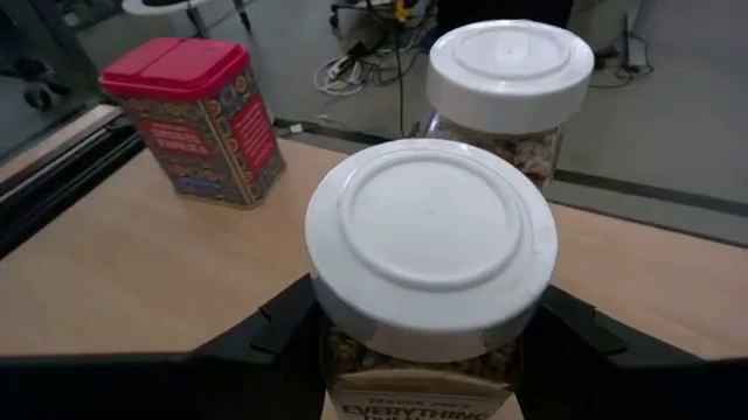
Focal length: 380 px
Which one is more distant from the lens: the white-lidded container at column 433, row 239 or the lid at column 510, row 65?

The lid

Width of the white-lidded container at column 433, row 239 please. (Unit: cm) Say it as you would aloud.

Four centimetres

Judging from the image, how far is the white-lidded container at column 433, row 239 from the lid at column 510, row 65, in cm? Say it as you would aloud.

Six centimetres

